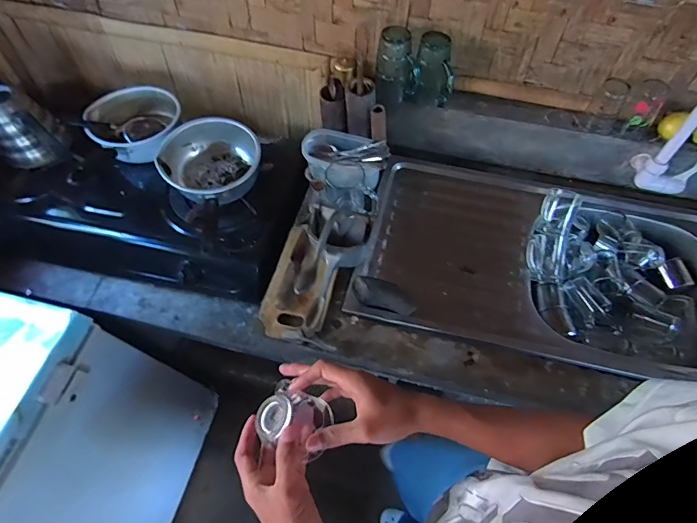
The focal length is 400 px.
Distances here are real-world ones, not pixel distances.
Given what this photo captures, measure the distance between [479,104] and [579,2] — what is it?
0.237m

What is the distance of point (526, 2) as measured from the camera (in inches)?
28.50

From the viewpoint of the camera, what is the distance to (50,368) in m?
0.766

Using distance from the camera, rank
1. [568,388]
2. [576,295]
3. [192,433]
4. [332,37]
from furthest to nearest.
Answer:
1. [192,433]
2. [332,37]
3. [576,295]
4. [568,388]

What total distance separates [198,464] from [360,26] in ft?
4.706

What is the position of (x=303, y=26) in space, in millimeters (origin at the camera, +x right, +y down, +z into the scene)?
(-91, -496, 867)

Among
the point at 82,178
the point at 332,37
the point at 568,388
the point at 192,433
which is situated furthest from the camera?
the point at 192,433

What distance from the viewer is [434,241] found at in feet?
2.722

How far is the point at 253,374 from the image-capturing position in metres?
1.392

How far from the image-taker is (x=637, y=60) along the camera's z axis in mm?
748

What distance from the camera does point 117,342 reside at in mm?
896

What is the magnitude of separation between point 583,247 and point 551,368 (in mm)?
290

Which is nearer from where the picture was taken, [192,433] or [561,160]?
[561,160]

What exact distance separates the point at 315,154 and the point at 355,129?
0.102 m

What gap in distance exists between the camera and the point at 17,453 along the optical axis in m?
0.745

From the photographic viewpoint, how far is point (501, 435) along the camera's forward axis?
432mm

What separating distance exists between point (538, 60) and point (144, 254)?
2.988 feet

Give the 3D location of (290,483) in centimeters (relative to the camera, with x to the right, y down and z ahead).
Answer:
(-5.5, 21.7, 40.2)

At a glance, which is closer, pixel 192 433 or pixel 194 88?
pixel 194 88

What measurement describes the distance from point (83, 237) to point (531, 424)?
0.935m

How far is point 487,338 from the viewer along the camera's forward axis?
718mm

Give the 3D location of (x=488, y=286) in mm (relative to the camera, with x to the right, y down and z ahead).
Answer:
(269, 48, 753)
